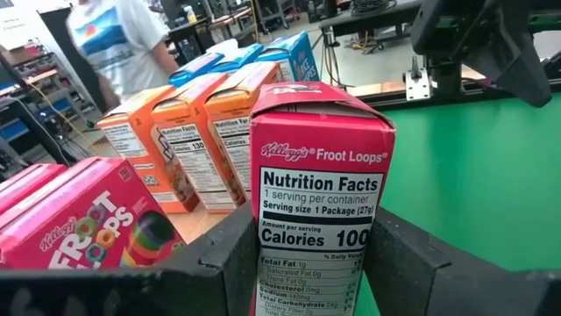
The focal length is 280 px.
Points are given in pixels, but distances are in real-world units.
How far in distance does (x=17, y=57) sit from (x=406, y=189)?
5.604 meters

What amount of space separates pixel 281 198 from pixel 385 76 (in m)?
3.280

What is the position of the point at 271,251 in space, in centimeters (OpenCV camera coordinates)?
(-0.4, 2.8, 8.9)

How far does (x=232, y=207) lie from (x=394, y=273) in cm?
22.4

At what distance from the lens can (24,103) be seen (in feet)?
8.782

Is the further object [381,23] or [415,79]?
[381,23]

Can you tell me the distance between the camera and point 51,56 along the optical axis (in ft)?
14.460

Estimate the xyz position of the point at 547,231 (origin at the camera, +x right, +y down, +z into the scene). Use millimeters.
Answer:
(311, 83, 331)

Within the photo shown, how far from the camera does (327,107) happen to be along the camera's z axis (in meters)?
0.085

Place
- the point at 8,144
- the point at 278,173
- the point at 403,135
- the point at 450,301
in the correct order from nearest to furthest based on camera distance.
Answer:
the point at 450,301, the point at 278,173, the point at 403,135, the point at 8,144

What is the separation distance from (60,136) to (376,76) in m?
3.588

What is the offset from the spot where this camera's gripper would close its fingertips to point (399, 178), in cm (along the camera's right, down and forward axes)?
(18.4, 1.1, 36.4)

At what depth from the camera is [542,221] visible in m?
0.341

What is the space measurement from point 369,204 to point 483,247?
1.129 ft

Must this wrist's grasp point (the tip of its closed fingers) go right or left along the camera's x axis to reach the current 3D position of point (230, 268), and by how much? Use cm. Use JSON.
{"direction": "left", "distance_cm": 2.2}

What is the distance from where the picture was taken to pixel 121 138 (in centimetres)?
26.3

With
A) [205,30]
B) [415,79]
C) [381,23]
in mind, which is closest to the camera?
[415,79]

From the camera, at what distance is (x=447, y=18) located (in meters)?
0.218

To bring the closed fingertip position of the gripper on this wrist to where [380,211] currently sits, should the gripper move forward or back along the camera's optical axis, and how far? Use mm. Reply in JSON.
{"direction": "back", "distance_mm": 19}

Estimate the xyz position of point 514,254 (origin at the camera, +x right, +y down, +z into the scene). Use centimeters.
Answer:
(26.4, 10.6, 32.0)

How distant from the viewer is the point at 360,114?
8.4 cm

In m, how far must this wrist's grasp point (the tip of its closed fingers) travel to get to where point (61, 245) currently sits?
0.122

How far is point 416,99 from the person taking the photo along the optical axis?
635mm

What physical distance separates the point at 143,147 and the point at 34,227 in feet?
0.473

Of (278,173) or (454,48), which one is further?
(454,48)

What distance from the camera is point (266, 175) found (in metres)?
0.082

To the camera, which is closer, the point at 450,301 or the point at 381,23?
the point at 450,301
